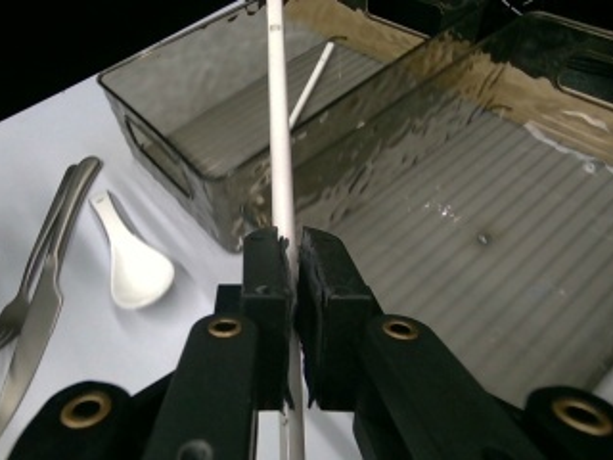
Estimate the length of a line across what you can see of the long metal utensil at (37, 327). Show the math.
Real size ≈ 21.5 cm
Edges: (6, 425), (93, 157)
Size in pixels = sqrt((93 - 6)^2 + (425 - 157)^2) = 282 px
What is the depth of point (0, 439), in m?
0.235
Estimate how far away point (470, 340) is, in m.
0.227
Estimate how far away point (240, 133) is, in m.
0.363
